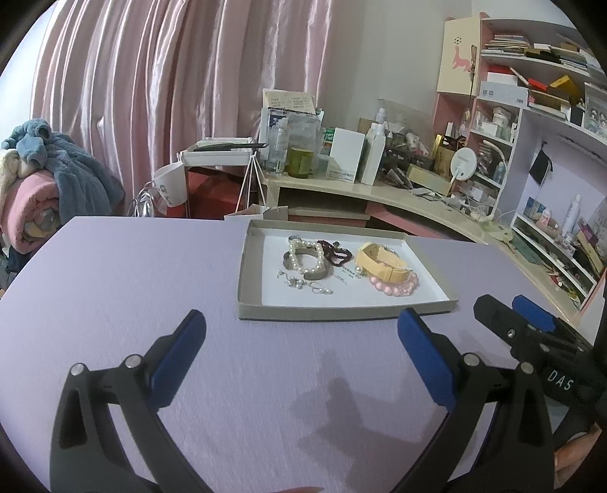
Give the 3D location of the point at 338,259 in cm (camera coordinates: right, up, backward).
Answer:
(5.7, -1.9, -36.6)

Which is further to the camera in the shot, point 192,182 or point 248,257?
point 192,182

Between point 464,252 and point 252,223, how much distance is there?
49.6 centimetres

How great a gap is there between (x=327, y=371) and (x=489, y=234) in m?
0.864

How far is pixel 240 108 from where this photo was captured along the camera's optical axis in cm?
85.3

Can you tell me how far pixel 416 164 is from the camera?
3.327ft

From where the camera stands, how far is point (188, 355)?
82mm

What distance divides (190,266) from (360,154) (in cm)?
70.6

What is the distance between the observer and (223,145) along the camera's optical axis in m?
0.645

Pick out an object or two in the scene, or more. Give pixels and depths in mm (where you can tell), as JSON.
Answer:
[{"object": "pearl bracelet", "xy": [304, 254]}, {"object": "yellow watch strap", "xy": [380, 264]}, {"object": "purple table", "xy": [114, 288], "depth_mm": 231}, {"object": "pink bead bracelet", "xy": [397, 289]}, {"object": "dark red bead bracelet", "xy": [336, 252]}, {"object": "shallow grey cardboard tray", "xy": [250, 288], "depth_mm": 283}]

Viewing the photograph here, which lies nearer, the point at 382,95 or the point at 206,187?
the point at 206,187

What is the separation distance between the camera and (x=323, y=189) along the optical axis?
722mm

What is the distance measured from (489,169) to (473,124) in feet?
0.785

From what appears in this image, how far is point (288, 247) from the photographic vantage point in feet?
1.225

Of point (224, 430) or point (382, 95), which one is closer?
point (224, 430)

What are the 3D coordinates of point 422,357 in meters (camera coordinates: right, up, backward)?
(0.051, -0.047, -0.082)

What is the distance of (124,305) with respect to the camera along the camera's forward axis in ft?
0.703

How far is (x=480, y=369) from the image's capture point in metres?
0.057
